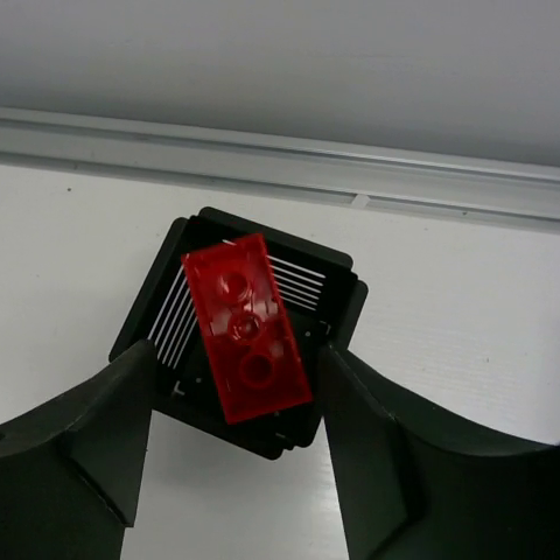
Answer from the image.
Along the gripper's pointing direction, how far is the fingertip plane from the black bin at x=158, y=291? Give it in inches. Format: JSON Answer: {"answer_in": 1.7}
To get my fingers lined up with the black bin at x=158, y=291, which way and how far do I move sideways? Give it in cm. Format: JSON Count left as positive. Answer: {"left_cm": 3.4}
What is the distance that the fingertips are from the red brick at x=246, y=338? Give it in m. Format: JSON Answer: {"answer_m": 0.008}
